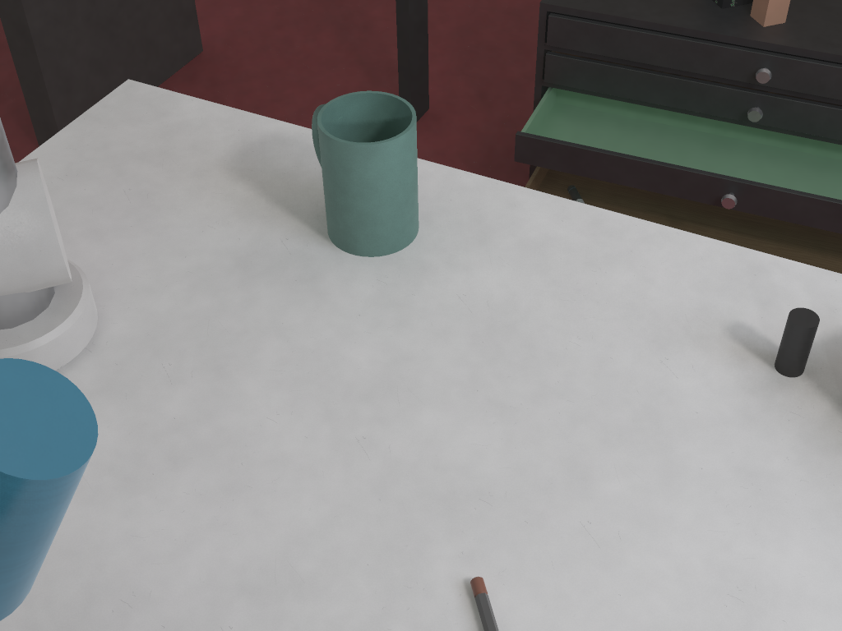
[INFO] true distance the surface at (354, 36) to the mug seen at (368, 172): 2.16 m.
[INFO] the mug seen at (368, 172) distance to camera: 0.82 m.
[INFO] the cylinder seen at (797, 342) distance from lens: 0.75 m.
